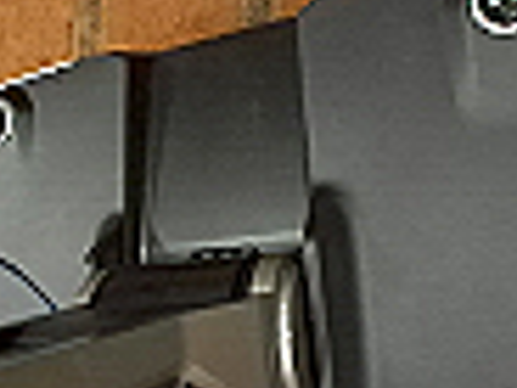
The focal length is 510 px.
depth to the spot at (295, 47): 0.505 m
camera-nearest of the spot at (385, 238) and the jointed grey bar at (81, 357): the jointed grey bar at (81, 357)
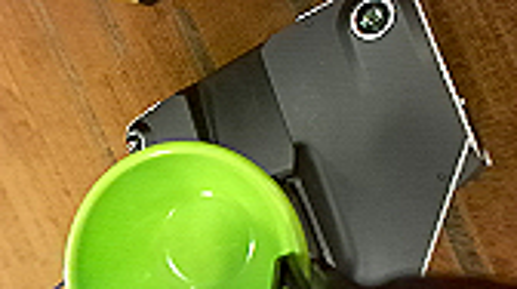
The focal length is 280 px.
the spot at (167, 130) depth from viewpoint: 0.604 m
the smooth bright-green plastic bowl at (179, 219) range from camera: 0.165 m
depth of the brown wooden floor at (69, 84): 1.161 m
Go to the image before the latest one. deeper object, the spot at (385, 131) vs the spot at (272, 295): the spot at (385, 131)
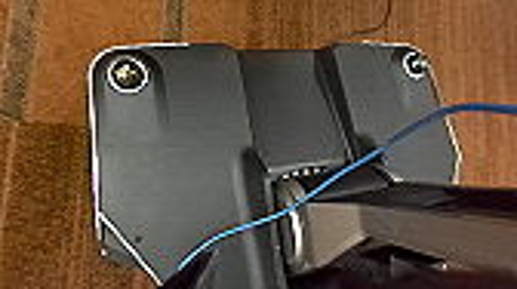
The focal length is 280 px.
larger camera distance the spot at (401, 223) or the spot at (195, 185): the spot at (195, 185)
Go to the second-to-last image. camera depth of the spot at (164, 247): 0.161 m
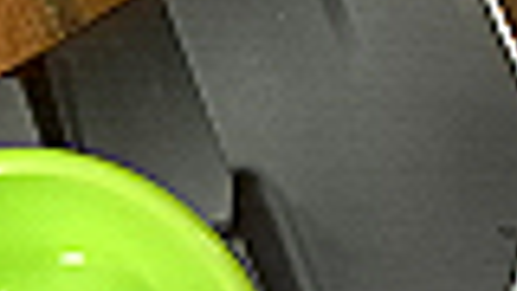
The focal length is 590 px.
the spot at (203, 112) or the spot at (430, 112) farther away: the spot at (203, 112)
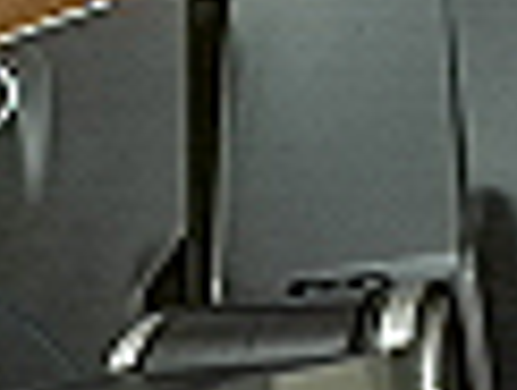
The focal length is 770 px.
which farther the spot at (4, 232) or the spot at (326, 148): the spot at (4, 232)
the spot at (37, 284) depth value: 0.581 m
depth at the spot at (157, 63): 0.561 m
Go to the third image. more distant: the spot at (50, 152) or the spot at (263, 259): the spot at (50, 152)
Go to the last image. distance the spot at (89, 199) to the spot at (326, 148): 0.175 m
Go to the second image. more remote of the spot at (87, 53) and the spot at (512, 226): the spot at (87, 53)
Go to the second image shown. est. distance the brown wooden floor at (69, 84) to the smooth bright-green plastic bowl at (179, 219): 1.278 m
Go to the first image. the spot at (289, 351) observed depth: 0.331 m
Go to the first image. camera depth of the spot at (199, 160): 0.512 m
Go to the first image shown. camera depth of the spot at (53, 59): 0.914 m
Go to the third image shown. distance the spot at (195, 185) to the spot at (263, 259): 0.142 m
